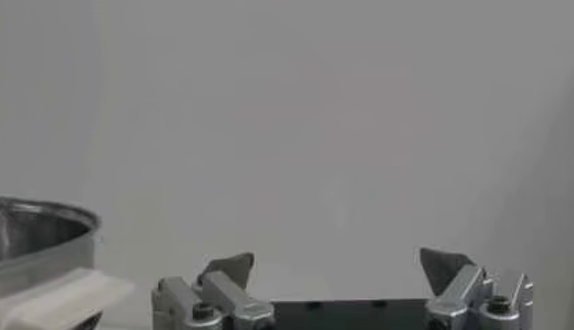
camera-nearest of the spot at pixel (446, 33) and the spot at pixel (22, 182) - the spot at pixel (446, 33)
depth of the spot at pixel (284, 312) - 16.7 centimetres
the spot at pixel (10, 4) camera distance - 68.7 centimetres
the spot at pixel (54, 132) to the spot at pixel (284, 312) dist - 64.1 centimetres
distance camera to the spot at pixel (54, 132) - 70.0 centimetres
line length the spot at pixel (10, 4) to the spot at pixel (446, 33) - 62.8 centimetres
